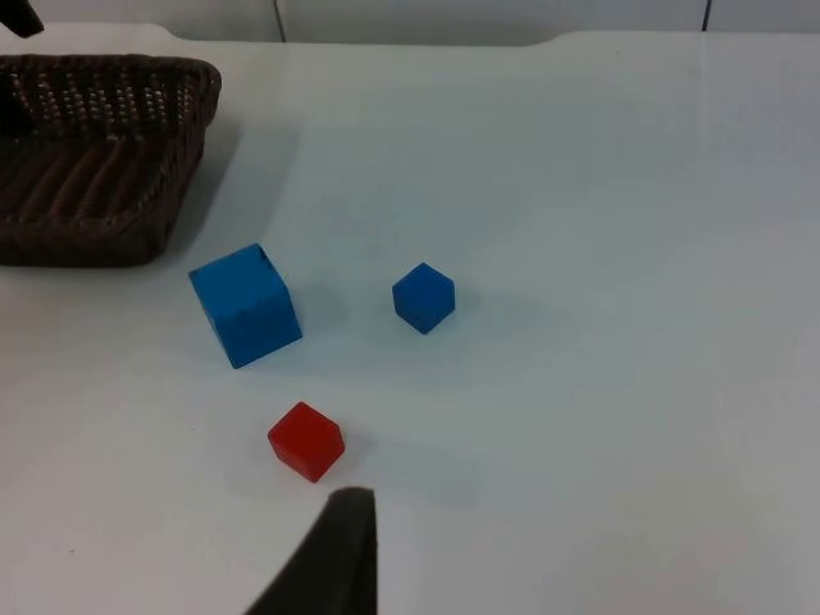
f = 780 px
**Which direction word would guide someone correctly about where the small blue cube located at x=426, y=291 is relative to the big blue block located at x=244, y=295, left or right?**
right

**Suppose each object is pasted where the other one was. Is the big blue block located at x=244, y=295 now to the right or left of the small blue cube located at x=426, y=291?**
right

